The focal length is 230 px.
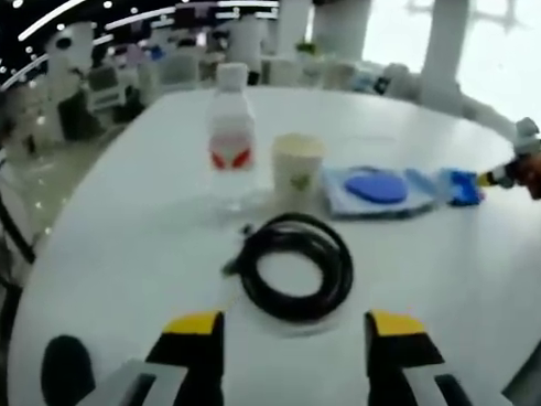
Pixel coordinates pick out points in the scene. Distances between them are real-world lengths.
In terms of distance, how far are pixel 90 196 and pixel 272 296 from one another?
1.146 ft

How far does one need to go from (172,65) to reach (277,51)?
3571mm

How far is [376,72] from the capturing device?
250.5 cm

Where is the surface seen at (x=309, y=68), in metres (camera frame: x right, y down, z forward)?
(0.450, -1.710, 2.606)

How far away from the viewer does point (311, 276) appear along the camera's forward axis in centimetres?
22.1

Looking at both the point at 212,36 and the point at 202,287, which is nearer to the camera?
the point at 202,287

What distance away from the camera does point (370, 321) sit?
0.09 meters

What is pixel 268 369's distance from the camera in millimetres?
149

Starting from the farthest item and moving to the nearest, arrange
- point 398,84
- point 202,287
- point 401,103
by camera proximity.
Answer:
point 398,84 → point 401,103 → point 202,287

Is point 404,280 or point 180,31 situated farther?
point 180,31

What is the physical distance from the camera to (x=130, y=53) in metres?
2.36

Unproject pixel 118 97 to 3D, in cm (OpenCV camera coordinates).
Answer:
(-174.0, -120.2, 204.5)

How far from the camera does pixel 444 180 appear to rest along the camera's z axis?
1.097ft

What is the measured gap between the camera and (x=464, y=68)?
164.7cm

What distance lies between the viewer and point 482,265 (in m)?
0.22

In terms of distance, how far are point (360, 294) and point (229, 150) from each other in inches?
7.76

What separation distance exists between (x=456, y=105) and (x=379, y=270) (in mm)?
1724

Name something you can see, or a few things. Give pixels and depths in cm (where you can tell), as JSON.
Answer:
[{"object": "black cable coil", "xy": [296, 265]}, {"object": "clear bottle", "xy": [230, 135]}, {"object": "paper cup", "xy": [296, 168], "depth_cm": 26.2}, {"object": "blue disc", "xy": [377, 189], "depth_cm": 32.7}]
